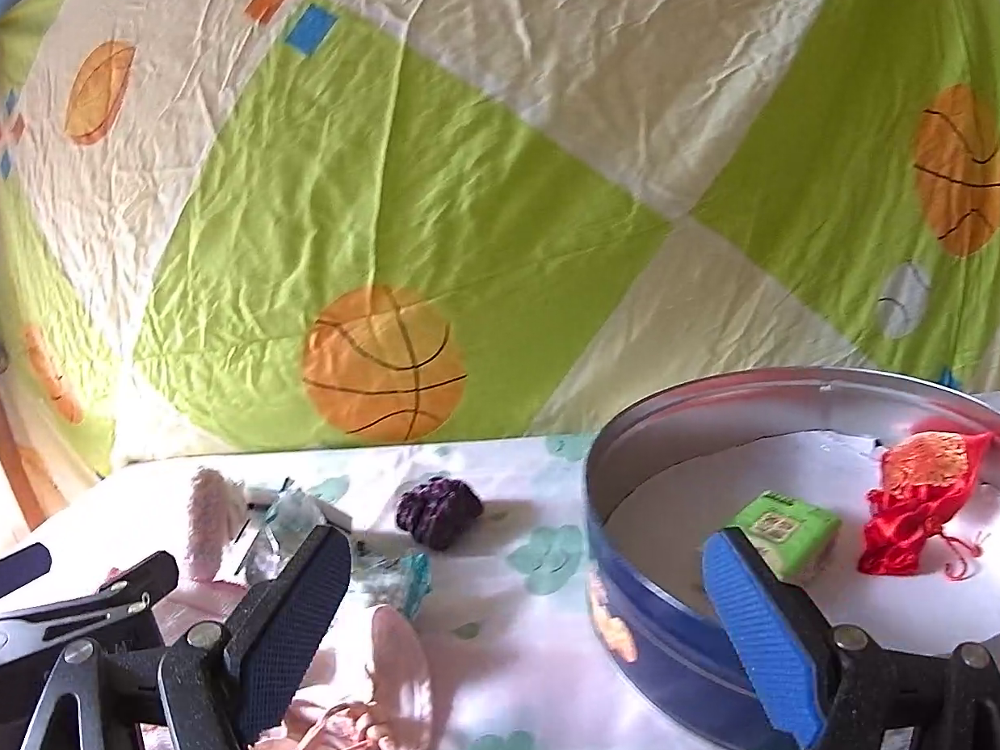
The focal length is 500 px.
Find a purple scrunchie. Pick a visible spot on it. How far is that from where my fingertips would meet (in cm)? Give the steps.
Where the fingertips would meet: at (528, 532), depth ≈ 12.9 cm
Purple scrunchie: at (438, 510), depth ≈ 29.8 cm
Forward = object depth - fingertip depth = 29.8 - 12.9 = 16.9 cm
Right of the fingertips ≈ -5.4 cm
Down from the fingertips ≈ 3.4 cm
Distance = √(forward² + right² + down²) = √(16.9² + (-5.4)² + 3.4²) = 18.1 cm
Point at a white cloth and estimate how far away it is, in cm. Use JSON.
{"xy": [585, 656], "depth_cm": 20.6}
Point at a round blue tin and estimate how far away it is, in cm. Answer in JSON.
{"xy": [681, 638], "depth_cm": 14.2}
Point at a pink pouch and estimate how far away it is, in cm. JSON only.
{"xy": [366, 720], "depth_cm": 16.7}
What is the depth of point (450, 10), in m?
0.28
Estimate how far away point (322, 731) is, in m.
0.17
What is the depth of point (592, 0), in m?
0.27
